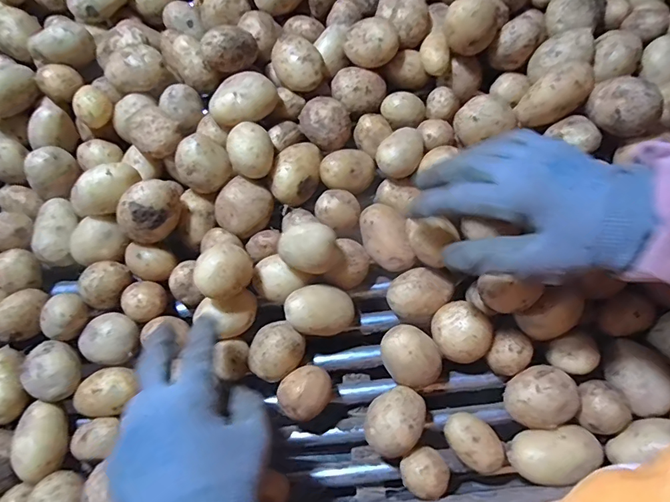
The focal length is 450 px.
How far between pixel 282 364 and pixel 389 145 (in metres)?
0.21

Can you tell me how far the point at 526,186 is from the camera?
0.916 feet

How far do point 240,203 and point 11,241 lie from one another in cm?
21.3

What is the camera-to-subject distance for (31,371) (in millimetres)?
355

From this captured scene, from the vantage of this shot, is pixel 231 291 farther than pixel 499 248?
Yes

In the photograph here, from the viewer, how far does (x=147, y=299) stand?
1.268ft

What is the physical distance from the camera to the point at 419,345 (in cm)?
36.1

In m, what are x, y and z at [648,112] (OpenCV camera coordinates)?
(0.251, -0.111, 0.360)

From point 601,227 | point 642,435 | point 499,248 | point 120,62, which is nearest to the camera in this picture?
point 601,227

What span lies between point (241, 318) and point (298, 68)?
0.795ft

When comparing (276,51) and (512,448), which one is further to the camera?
(276,51)

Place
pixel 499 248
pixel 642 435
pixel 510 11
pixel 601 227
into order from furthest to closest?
pixel 510 11, pixel 642 435, pixel 499 248, pixel 601 227

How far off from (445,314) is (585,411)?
132 mm

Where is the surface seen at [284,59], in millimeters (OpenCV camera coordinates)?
(-48, -186, 434)

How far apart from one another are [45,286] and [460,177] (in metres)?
0.39

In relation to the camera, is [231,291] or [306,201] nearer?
[231,291]

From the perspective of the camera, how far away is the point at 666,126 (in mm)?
389

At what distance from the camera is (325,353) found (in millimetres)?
409

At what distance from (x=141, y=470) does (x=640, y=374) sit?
0.37m

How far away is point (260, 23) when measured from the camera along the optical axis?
45.7 centimetres

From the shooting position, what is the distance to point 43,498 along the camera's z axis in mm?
333

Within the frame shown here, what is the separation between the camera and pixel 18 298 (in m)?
0.38

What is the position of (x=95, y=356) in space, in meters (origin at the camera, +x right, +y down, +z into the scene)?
(-0.202, 0.088, 0.378)
